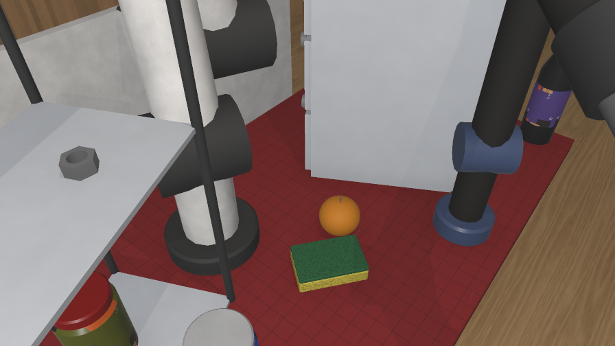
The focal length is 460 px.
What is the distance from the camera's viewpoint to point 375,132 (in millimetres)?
709

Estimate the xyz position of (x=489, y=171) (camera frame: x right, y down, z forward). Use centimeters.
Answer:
(23.8, -0.2, 59.3)

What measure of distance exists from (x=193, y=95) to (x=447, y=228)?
1.421ft

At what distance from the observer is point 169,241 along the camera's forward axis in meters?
0.64

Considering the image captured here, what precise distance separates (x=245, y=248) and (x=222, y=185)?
10.6cm

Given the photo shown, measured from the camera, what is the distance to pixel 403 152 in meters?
0.72

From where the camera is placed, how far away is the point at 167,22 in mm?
462

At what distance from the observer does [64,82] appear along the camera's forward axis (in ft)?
2.57

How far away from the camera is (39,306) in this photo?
27.7 centimetres

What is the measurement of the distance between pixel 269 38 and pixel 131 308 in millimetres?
389

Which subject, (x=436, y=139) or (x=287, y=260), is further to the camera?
(x=436, y=139)

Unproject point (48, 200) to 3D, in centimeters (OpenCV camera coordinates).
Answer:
(-19.7, 2.1, 34.7)

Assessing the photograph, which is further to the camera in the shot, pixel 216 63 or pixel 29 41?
pixel 29 41

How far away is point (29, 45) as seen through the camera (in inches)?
28.17

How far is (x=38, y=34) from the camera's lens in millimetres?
730

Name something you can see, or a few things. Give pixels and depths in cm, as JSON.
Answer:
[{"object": "nut", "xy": [79, 168], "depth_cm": 35.7}, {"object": "jar", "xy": [95, 317], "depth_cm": 46.0}, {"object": "bottle", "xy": [546, 104], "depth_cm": 80.5}, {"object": "sponge", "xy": [329, 263], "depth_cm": 61.8}]

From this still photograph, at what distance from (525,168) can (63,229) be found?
29.19 inches

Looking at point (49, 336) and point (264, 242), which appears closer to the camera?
point (49, 336)
